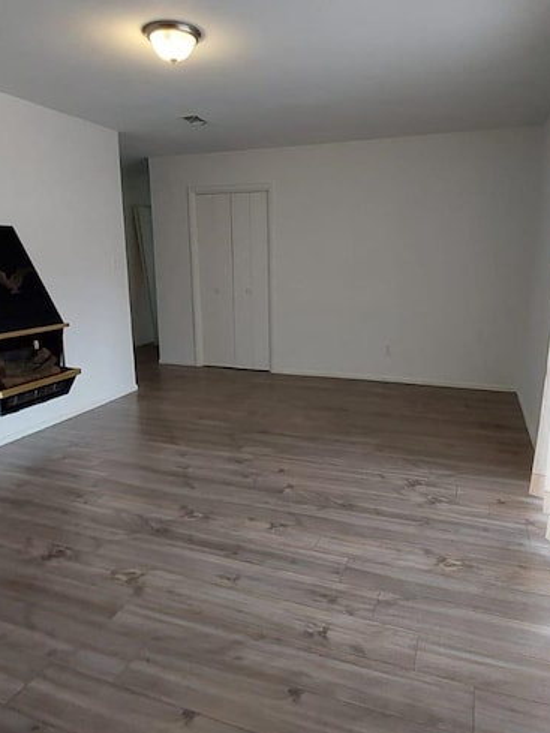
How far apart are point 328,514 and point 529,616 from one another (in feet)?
3.41

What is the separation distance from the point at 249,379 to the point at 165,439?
188 cm

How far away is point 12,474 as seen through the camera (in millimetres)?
3291

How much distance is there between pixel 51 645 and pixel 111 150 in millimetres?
4102

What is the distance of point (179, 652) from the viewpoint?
70.6 inches

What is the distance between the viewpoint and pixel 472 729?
149cm

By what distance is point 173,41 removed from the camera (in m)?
2.40

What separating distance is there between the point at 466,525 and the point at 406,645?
0.94 meters

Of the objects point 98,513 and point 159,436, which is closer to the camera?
point 98,513

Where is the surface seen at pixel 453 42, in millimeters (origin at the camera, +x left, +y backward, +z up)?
(-966, -2610, 1755)

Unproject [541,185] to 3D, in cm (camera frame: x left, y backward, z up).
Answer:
(-241, -438, 164)

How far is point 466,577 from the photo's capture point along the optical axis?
216cm

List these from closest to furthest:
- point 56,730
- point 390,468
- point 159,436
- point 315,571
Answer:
point 56,730 < point 315,571 < point 390,468 < point 159,436

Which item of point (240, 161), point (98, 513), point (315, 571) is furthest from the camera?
point (240, 161)

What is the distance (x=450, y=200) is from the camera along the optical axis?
4.81m

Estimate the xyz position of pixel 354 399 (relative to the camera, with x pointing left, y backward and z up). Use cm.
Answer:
(-78, -481, -31)

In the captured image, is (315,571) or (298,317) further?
(298,317)

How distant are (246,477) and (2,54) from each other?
113 inches

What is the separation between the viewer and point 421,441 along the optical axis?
373 cm

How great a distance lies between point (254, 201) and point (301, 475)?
3.52 meters

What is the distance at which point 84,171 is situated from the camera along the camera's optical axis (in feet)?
14.0

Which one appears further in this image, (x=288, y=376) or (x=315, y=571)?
(x=288, y=376)

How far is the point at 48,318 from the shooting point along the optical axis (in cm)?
379
